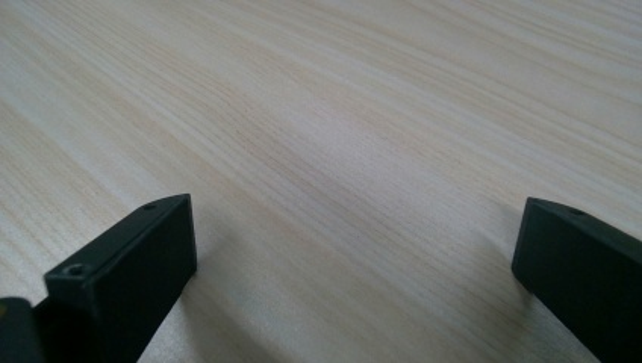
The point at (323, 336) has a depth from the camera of eighty-nine millimetres.
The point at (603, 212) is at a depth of one hundred five millimetres.
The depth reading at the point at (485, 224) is one hundred three millimetres.
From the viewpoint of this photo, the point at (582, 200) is one hundred seven millimetres away.
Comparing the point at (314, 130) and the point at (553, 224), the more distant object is the point at (314, 130).
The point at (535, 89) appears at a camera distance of one hundred twenty-seven millimetres.
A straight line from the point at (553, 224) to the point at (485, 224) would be thirty-two millimetres long.
